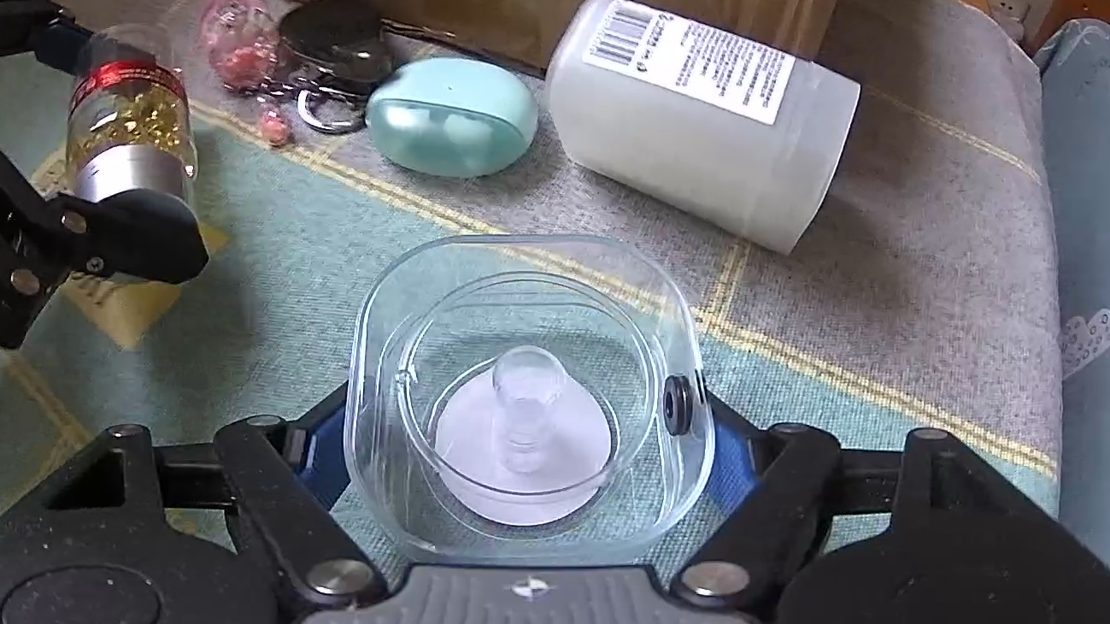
Question: the mint case, width
[centimeters]
Not visible? Then just say 'NOT_FOUND'.
Answer: 6.0

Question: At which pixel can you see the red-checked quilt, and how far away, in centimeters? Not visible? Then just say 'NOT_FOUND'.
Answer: NOT_FOUND

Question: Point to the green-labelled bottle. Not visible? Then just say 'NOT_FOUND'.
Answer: NOT_FOUND

